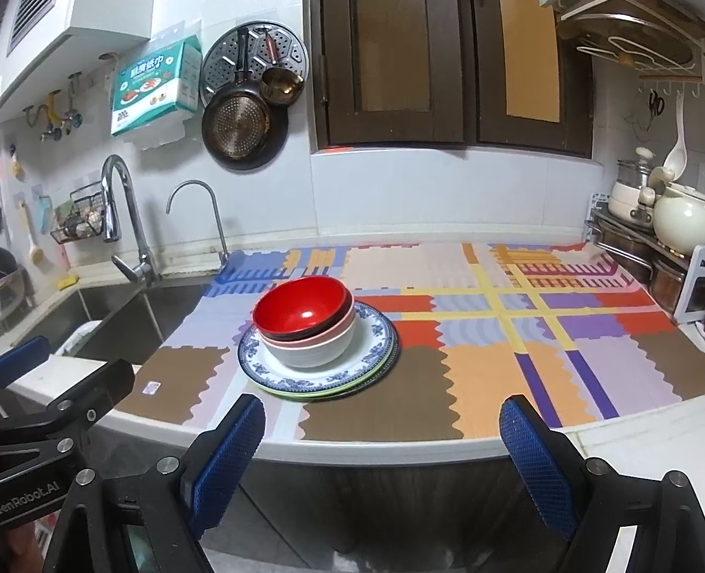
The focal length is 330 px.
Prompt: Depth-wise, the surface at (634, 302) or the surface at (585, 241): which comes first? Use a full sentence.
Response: In the comparison between the surface at (634, 302) and the surface at (585, 241), the closer to the camera is the surface at (634, 302).

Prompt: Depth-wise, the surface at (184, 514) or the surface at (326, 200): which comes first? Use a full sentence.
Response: In the comparison between the surface at (184, 514) and the surface at (326, 200), the closer to the camera is the surface at (184, 514).

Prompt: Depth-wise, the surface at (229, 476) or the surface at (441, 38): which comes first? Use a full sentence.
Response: In the comparison between the surface at (229, 476) and the surface at (441, 38), the closer to the camera is the surface at (229, 476).

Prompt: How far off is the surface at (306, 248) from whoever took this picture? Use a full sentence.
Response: Looking through the camera, the surface at (306, 248) is about 31.2 inches away.

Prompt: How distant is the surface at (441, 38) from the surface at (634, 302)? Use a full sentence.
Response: The vector from the surface at (634, 302) to the surface at (441, 38) has a length of 26.7 inches.

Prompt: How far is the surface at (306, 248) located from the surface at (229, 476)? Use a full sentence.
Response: distance from the surface at (306, 248) to the surface at (229, 476) is roughly 28.9 inches

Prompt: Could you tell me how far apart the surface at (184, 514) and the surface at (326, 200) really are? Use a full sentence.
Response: The Euclidean distance from the surface at (184, 514) to the surface at (326, 200) measures 29.5 inches.

